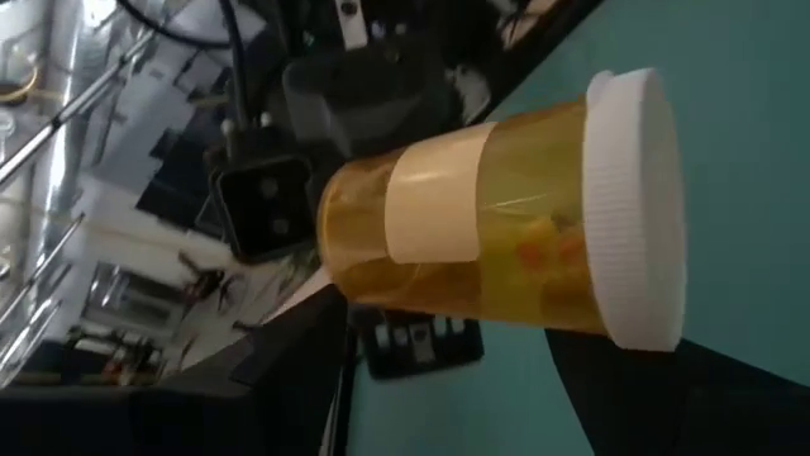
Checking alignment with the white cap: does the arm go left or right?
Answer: Right
